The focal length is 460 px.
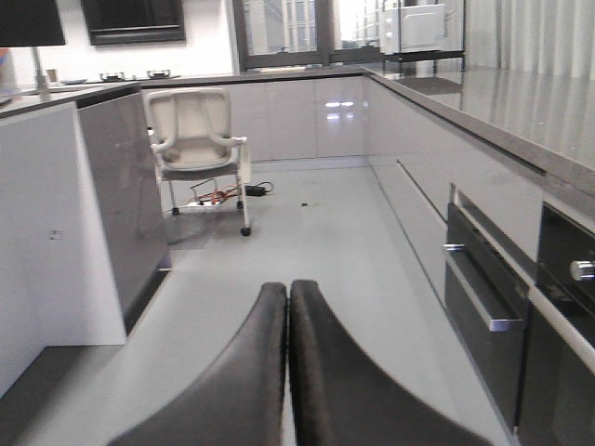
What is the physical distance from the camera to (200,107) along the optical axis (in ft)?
7.96

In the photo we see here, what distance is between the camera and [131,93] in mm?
1974

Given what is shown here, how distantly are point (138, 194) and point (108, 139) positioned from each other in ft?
0.88

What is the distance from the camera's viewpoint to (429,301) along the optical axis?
5.467ft

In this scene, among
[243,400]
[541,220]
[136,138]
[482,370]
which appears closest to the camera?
[243,400]

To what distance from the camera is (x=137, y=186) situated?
1.86 meters

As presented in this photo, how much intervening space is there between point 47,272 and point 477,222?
4.799 ft

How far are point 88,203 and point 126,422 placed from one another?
672mm

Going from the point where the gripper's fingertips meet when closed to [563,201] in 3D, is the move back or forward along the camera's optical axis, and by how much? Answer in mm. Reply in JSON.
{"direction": "forward", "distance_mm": 658}

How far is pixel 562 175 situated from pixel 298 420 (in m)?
0.83

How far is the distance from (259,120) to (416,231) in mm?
2133

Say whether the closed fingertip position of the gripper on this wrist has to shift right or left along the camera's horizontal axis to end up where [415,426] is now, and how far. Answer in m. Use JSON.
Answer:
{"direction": "right", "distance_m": 0.017}

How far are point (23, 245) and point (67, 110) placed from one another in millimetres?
536

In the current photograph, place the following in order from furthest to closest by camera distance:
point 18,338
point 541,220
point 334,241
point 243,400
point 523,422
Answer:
point 334,241 → point 18,338 → point 523,422 → point 541,220 → point 243,400

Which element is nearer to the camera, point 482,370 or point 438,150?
point 482,370

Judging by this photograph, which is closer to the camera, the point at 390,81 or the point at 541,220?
the point at 541,220

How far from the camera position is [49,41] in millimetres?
1444

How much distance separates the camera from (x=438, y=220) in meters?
1.68

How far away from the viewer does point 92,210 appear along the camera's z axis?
59.11 inches

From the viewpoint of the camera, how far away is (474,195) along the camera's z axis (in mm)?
1241

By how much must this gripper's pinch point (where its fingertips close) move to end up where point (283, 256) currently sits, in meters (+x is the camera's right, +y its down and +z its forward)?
(-0.018, 0.222, 2.022)

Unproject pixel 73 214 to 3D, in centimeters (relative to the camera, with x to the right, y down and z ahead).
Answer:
(-69.0, 3.6, 149.9)

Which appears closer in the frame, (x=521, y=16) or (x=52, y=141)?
(x=52, y=141)

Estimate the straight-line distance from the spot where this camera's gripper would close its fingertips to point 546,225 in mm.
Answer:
869

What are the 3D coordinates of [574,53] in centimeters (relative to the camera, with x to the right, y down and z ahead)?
(116.3, -60.7, 187.1)

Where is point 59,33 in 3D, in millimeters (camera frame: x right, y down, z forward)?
(-726, -543, 1483)

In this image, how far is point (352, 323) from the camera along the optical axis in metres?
1.56
